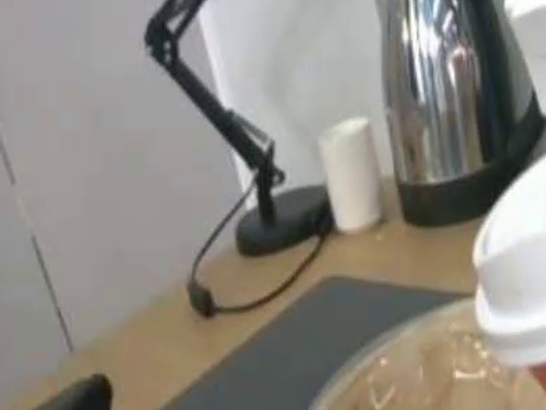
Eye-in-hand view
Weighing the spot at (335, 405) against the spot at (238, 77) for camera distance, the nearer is the spot at (335, 405).
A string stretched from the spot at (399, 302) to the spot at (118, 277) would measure 83 cm.
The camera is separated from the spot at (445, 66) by 76 cm.
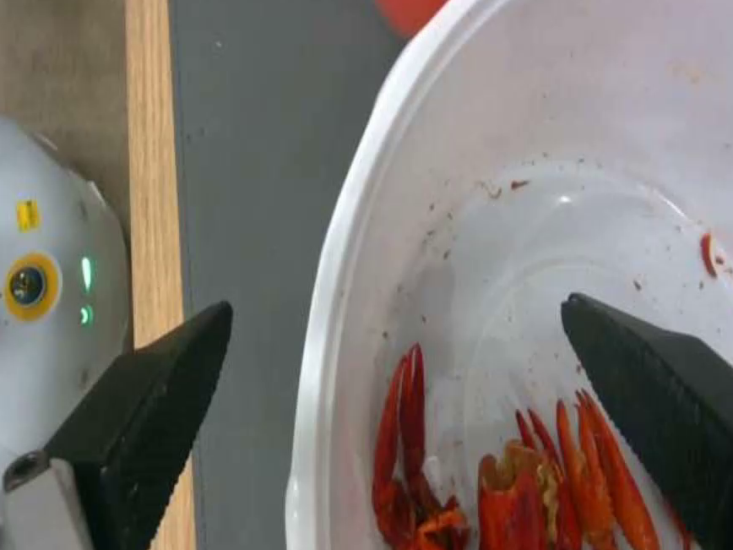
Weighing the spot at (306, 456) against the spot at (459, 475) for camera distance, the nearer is the spot at (306, 456).
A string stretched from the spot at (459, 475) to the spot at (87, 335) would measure 79 cm.
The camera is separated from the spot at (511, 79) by 14 cm.
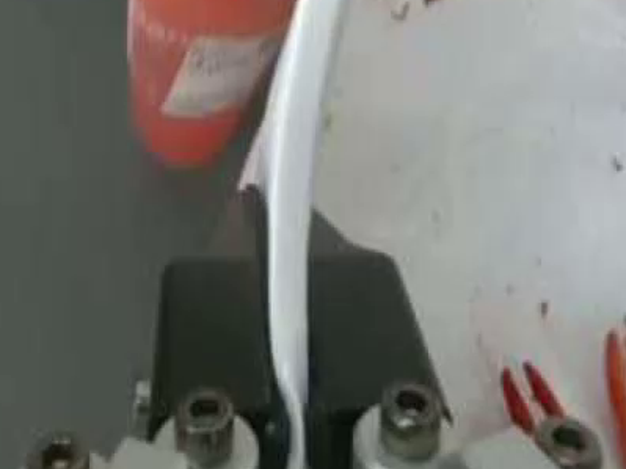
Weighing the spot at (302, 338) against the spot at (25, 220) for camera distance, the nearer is the spot at (302, 338).
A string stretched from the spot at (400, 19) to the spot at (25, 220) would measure 24 cm.
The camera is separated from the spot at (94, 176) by 37 cm.
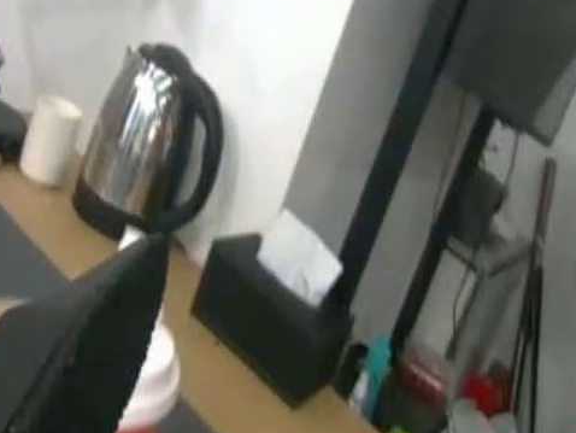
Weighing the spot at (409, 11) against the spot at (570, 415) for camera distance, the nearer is the spot at (409, 11).
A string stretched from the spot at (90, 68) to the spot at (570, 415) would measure 305 cm.
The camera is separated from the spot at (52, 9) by 124 cm.
